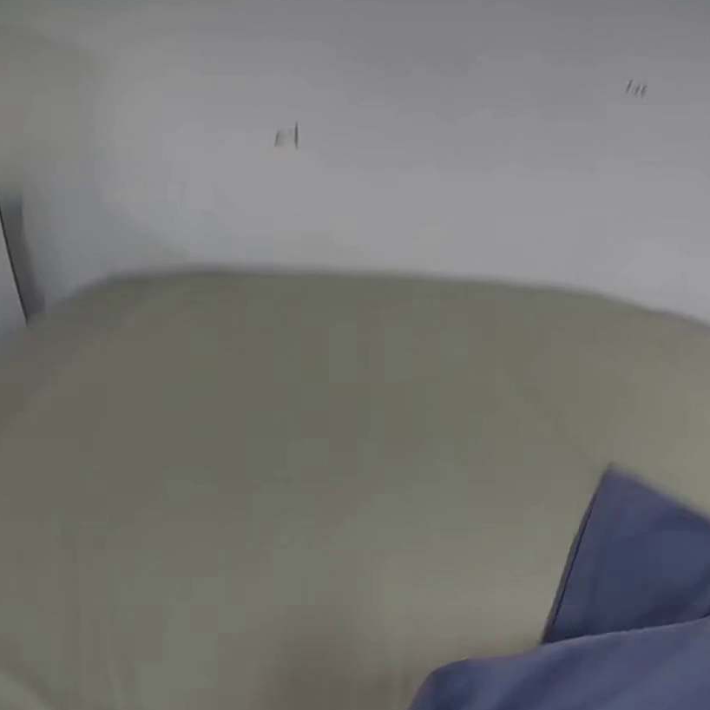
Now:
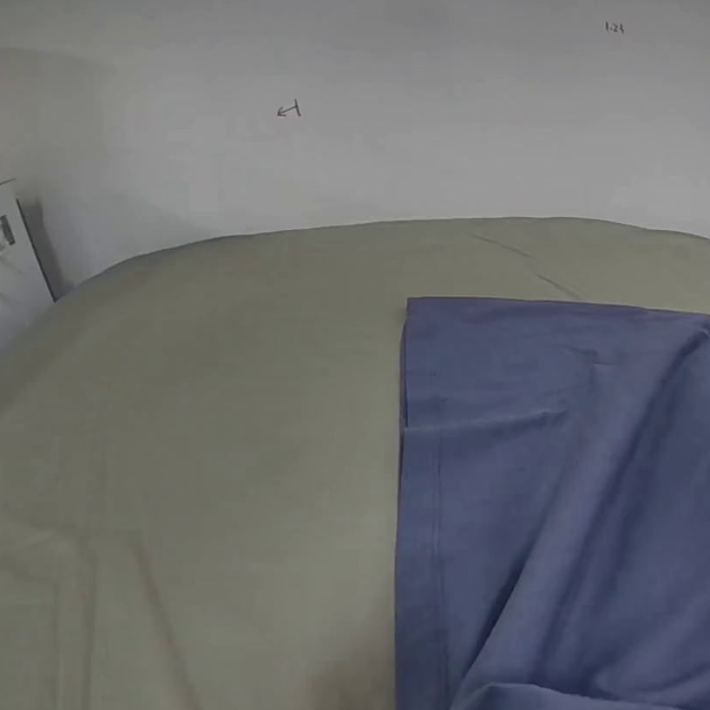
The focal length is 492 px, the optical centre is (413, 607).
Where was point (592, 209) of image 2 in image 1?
[585, 277]
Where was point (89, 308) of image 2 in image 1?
[66, 336]
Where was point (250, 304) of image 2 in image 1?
[227, 386]
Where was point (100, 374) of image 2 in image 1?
[66, 457]
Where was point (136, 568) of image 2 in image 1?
out of view
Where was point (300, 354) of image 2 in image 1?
[279, 483]
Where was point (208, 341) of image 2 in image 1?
[182, 438]
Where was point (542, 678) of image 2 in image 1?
out of view
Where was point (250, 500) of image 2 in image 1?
[231, 693]
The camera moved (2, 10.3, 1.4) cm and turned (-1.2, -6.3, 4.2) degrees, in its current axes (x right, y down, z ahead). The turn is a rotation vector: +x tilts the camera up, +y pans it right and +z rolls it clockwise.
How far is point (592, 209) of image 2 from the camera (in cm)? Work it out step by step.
Same point in image 1: (585, 277)
Lens distortion: too large to triangulate
Depth by eye ~ 76.2 cm
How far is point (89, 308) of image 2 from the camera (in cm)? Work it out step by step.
Same point in image 1: (66, 336)
Lens distortion: too large to triangulate
Depth by eye ~ 55.5 cm
